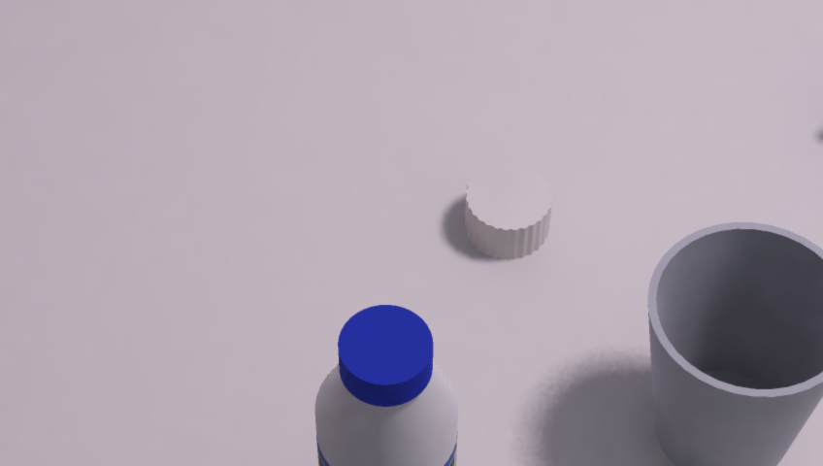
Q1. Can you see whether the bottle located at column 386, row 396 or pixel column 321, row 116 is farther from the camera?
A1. pixel column 321, row 116

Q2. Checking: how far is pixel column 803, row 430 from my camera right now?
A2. 28.1 inches

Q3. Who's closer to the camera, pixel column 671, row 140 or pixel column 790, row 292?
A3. pixel column 790, row 292

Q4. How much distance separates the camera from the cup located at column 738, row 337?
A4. 28.0 inches

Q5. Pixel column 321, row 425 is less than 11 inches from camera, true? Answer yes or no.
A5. no

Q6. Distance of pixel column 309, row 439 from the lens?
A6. 28.0 inches

